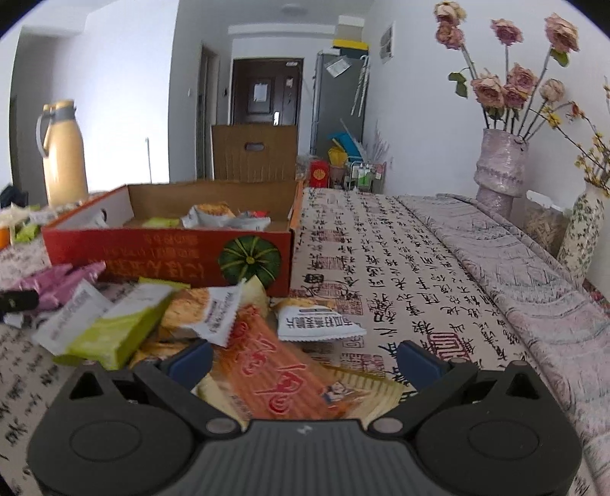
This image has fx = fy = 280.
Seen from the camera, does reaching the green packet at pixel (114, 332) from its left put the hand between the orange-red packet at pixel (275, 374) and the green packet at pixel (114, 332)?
No.

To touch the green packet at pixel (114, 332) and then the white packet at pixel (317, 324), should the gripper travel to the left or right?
Right.

